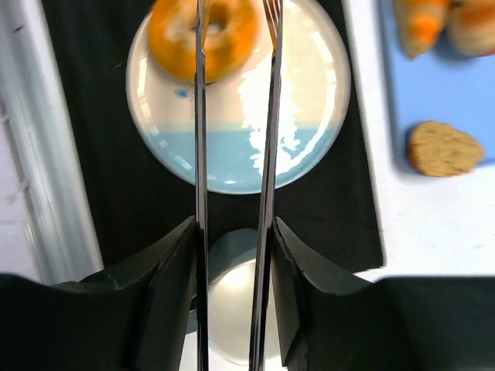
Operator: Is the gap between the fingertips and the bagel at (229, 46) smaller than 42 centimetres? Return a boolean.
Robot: true
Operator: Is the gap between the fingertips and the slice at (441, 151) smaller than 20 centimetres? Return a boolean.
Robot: false
